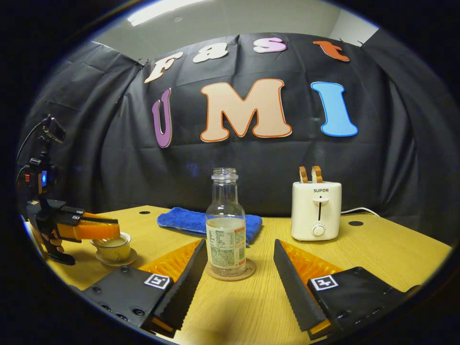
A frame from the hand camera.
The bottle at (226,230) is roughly 6cm across.
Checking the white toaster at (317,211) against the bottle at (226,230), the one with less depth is the bottle.
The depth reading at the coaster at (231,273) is 21cm.
